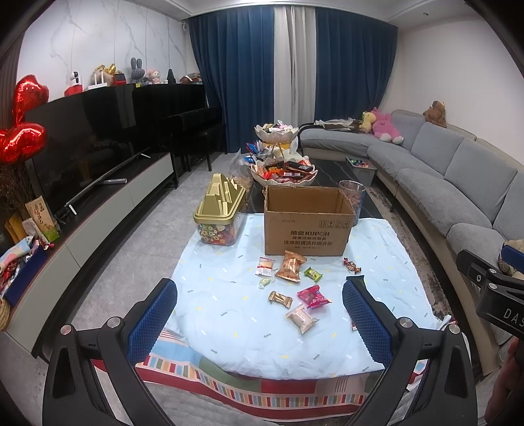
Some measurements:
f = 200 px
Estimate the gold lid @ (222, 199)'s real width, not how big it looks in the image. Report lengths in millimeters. 106 mm
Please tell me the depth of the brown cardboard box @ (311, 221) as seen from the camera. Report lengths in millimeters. 488 mm.
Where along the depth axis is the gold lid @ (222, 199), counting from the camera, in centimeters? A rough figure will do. Roughly 59 cm from the viewpoint.
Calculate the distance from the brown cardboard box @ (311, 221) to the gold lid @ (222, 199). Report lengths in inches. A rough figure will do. The distance is about 10 in.
